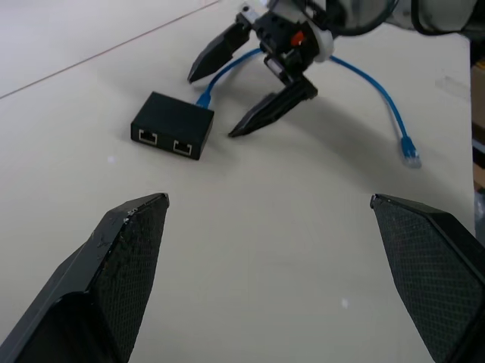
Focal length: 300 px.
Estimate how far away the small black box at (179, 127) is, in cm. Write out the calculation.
Real span: about 5.5 cm
Edge pixels: (137, 114), (207, 136)
Span in the image = sqrt((207 - 137)^2 + (136 - 114)^2) = 73 px
Depth = focal length * real span / span in the image = 300 * 5.5 / 73 = 22.6 cm
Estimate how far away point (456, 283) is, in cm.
6.2
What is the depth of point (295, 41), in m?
0.238
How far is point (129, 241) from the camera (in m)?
0.070
